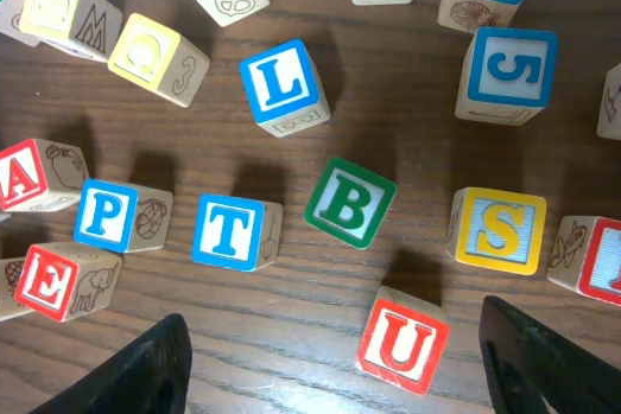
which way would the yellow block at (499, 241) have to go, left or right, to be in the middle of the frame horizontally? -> left
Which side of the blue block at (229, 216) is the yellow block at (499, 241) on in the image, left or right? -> right
